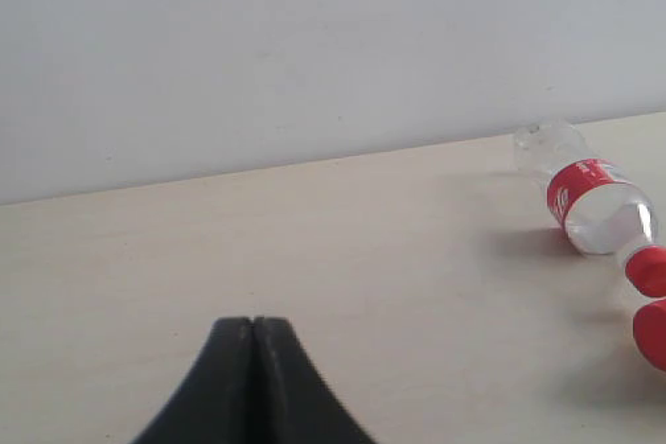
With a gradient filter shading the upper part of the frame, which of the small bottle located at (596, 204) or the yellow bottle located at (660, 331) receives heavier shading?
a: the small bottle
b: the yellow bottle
a
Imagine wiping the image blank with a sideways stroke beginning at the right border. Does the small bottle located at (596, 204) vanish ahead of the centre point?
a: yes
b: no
a
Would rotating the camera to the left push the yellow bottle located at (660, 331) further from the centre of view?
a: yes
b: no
a
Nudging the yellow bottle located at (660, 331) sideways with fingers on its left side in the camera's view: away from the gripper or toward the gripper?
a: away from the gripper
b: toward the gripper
a
